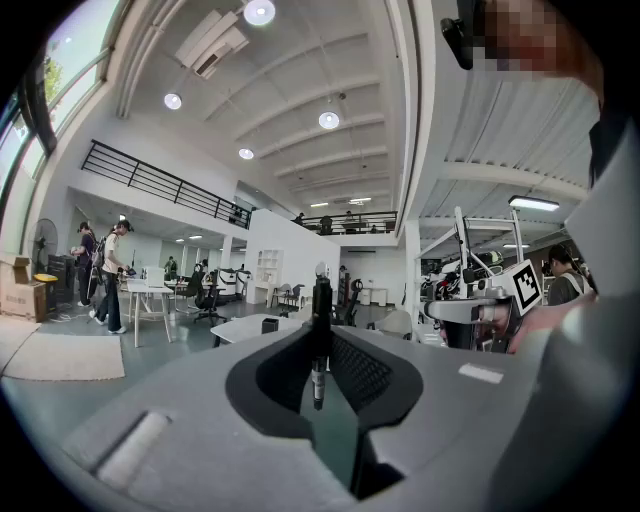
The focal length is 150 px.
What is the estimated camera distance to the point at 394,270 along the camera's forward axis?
5.650 metres

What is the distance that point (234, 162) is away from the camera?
209.75 inches

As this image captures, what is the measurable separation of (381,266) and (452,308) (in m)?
6.170

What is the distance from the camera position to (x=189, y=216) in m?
3.950

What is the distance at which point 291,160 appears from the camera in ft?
21.672

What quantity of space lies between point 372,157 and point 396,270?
4991 millimetres

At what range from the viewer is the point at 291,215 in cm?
972.5

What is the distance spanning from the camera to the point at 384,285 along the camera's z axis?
5.687 meters

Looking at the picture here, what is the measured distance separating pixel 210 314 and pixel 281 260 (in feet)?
9.700

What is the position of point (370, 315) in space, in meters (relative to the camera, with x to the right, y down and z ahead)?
(1.627, 2.008, 4.514)

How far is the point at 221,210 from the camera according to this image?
5.121 meters

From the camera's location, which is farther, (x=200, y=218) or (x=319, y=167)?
(x=319, y=167)

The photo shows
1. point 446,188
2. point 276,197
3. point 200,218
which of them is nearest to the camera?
point 446,188

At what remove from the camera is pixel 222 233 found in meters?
5.134

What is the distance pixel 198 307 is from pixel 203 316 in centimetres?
44.0

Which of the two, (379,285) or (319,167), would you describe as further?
(319,167)

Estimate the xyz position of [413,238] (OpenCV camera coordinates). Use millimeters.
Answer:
(1964, -308, 2866)
